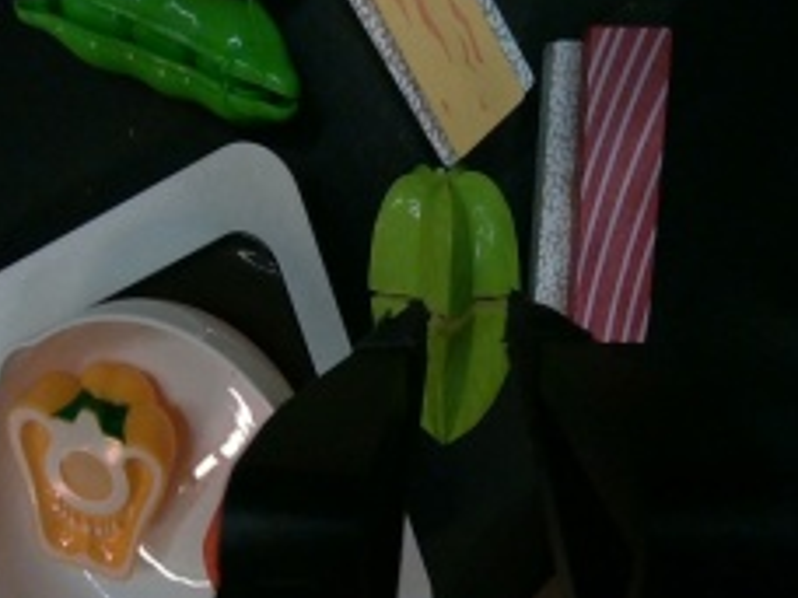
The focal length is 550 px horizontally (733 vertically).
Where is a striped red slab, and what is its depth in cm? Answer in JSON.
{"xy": [607, 183], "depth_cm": 17.6}
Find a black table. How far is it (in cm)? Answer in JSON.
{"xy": [761, 92], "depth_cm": 19.4}
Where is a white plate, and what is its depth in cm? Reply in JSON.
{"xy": [208, 403], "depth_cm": 18.2}
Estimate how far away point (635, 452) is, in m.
0.076
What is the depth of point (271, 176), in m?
0.175
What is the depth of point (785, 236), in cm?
20.1
